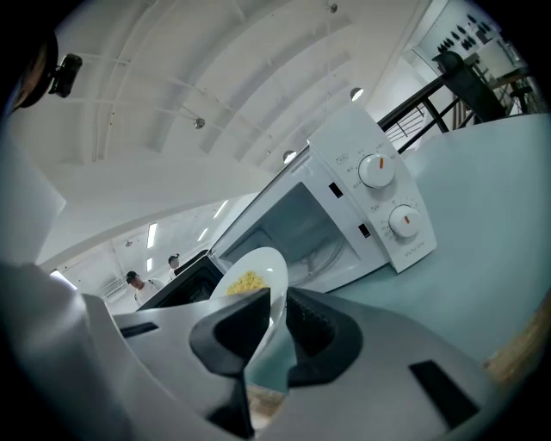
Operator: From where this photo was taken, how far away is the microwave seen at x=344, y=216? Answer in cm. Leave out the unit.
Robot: 18.5
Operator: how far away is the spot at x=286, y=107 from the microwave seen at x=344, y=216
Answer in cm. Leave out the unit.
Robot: 452.6
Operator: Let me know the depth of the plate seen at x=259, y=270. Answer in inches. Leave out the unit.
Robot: 5.7
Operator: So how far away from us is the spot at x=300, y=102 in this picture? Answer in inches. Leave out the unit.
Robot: 120.5
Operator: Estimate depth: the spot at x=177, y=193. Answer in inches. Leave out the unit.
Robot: 80.3
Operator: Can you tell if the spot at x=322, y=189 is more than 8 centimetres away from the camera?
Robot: yes
